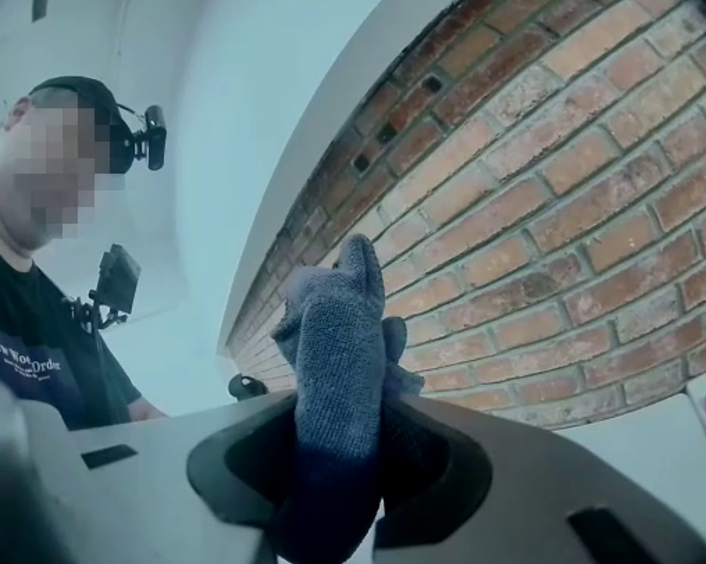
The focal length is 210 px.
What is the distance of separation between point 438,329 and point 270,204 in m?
0.475

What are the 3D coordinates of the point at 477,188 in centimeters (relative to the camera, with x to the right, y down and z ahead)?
(19.6, -14.8, 29.2)

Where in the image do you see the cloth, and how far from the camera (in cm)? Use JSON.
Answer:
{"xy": [334, 354], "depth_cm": 8.7}

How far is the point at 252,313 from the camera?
1097 mm

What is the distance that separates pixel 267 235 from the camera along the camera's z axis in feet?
1.954

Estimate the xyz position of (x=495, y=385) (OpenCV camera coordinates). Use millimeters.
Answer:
(279, 196, 338)

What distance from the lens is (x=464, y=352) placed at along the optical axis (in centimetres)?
37.1

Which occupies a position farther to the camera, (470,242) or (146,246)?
(146,246)

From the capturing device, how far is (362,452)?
7.4cm

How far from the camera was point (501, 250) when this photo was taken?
29.4cm

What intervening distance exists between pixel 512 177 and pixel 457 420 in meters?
0.342

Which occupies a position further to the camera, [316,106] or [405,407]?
[316,106]

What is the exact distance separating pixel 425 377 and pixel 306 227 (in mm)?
506

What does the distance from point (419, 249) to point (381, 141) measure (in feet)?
0.743

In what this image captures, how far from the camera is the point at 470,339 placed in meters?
0.359

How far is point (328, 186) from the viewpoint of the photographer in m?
0.493

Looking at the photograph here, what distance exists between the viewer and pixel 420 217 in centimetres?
37.0

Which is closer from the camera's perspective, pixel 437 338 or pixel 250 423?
pixel 250 423
